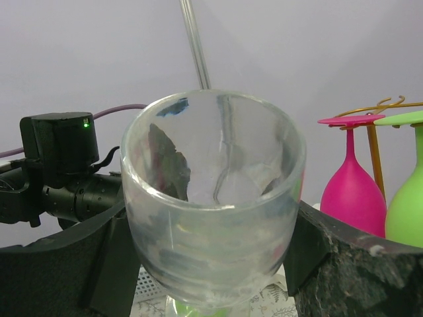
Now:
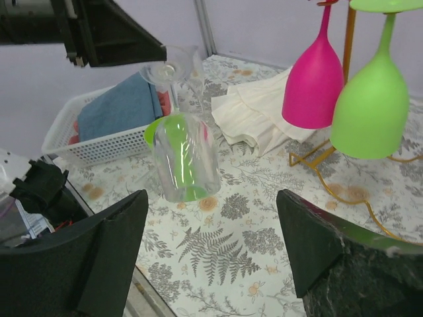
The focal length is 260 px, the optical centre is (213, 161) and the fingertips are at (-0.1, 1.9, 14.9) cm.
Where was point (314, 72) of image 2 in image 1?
[350, 192]
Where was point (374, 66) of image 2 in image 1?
[419, 177]
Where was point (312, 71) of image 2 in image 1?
[348, 192]
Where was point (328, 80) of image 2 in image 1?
[367, 200]
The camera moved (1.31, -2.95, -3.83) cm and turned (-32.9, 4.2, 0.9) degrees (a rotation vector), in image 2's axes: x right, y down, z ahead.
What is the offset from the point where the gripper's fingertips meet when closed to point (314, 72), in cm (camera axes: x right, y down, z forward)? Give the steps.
In image 1: (350, 192)
Lens distortion: small
Without the rotation = (350, 192) rotated by (32.9, -4.2, -0.9) degrees = (338, 33)
Shift in y = 33 - 72 = -39 px
Pixels from centre = 33 - 161 = -128 px
Depth = (focal length × move down - pixels from centre × move ahead) / shift = (260 × (-2.95) - (-128) × (-3.83)) / (-39) = (-767 - 490.24) / (-39) = -1257.24 / (-39) = 32.2 cm
Right of the camera ≈ 12.6 cm
Down from the camera ≈ -11.2 cm
From the fingertips = (right, down, depth) - fingertips = (12.6, -11.2, 32.2) - (-0.1, 1.9, 14.9) = (12.7, -13.1, 17.3) cm
Would the fingertips close on that exact spot? no
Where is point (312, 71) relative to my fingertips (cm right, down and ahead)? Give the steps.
In image 1: (348, 192)
Lens distortion: small
Without the rotation = (348, 192) rotated by (32.9, -4.2, -0.9) degrees = (336, 33)
Shift in y = 33 - 71 = -38 px
Pixels from centre = 33 - 161 = -128 px
Depth = (focal length × move down - pixels from centre × move ahead) / shift = (260 × (-2.95) - (-128) × (-3.83)) / (-38) = (-767 - 490.24) / (-38) = -1257.24 / (-38) = 33.1 cm
Right of the camera ≈ 12.8 cm
Down from the camera ≈ -11.6 cm
From the fingertips = (right, down, depth) - fingertips = (12.8, -11.6, 33.1) - (-0.1, 1.9, 14.9) = (12.9, -13.5, 18.2) cm
Would the fingertips close on that exact spot? no
